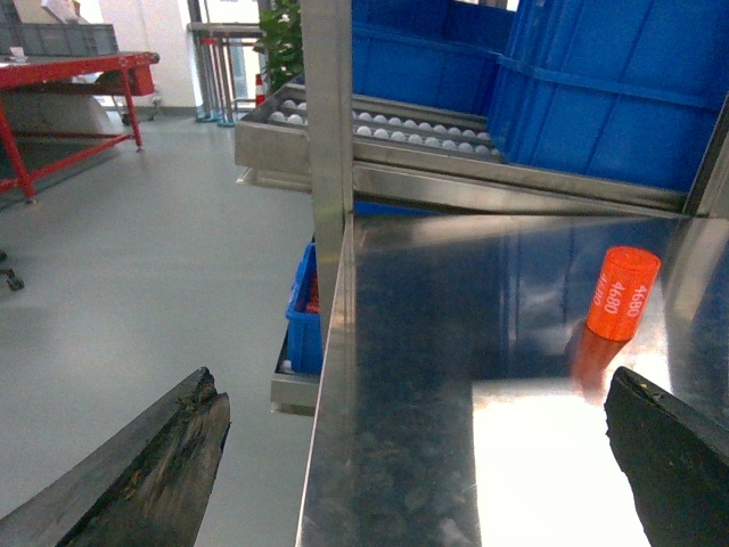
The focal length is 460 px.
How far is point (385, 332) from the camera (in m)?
0.474
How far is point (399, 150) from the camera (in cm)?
75.4
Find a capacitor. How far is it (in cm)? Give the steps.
Location: (622, 292)
Edge pixels: (607, 338), (637, 247)
Size in the image = √((637 - 607)² + (338 - 247)²) = 96 px
Physical size ≈ 9.4 cm
Distance from the camera = focal length · physical size / size in the image = 460 · 9.4 / 96 = 45.0 cm
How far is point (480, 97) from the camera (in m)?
1.204
